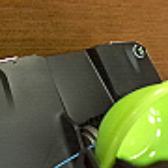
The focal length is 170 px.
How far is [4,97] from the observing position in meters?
0.415

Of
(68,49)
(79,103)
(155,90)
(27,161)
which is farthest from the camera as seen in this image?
(68,49)

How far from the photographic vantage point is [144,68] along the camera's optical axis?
25.99 inches

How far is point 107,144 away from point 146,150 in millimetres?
45

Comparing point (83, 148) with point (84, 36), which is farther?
point (84, 36)

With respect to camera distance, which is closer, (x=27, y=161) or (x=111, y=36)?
(x=27, y=161)

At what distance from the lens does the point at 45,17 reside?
769 mm

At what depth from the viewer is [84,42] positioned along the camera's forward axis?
72.4 cm

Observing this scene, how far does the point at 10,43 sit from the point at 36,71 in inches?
10.20

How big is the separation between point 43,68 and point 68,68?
109mm

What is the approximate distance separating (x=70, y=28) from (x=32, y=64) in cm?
34.2

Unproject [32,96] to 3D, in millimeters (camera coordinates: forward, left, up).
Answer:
(444, 138, -33)

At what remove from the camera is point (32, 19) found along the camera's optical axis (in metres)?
0.752

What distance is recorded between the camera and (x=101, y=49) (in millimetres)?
615

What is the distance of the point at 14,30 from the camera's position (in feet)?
2.303

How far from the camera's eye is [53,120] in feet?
1.432

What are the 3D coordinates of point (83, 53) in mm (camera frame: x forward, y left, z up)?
(639, 5, 116)

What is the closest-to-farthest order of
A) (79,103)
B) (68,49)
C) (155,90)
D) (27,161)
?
(155,90) → (27,161) → (79,103) → (68,49)

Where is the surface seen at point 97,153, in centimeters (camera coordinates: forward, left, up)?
(12.9, -1.0, -5.3)

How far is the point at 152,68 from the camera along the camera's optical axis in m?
0.676

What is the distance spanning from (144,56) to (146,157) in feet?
1.912

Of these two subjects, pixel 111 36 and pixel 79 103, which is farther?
pixel 111 36

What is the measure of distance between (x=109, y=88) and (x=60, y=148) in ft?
0.849
